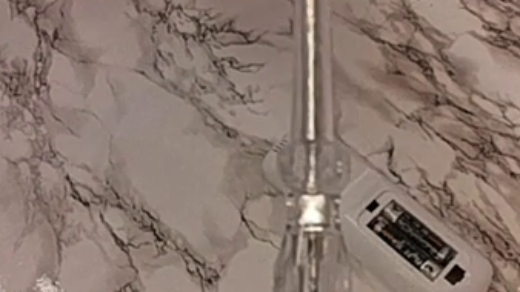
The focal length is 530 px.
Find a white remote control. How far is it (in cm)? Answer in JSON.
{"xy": [405, 245], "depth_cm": 26.3}
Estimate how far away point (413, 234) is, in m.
0.266
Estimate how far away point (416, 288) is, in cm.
25.2
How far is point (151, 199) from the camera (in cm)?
30.8
